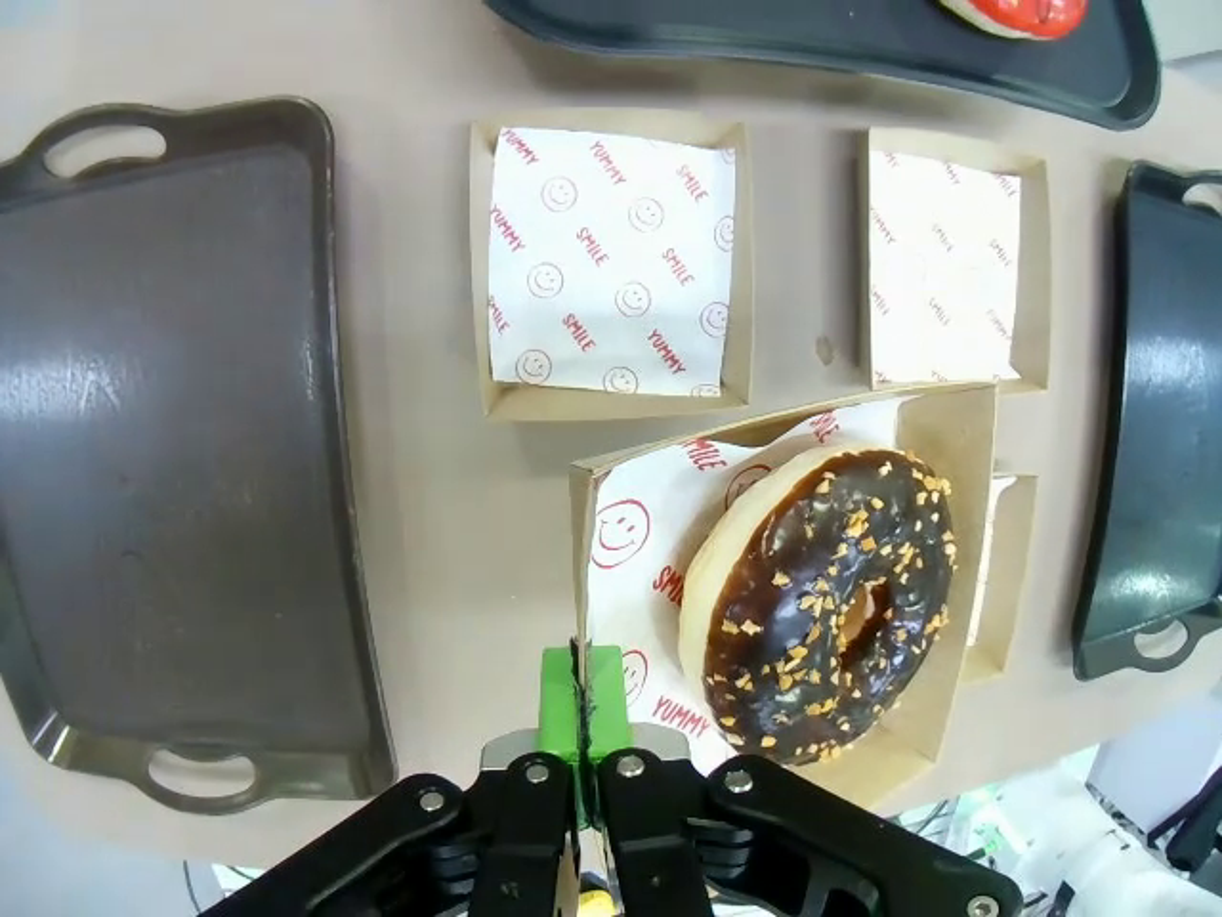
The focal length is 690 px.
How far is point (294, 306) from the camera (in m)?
0.320
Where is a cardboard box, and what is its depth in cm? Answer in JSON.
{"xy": [506, 402], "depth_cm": 34.4}
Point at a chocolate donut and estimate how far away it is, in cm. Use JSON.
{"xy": [842, 526], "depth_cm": 15.5}
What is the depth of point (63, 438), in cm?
31.5
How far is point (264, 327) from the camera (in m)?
0.320
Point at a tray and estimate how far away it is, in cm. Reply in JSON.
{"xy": [184, 593], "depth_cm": 34.7}
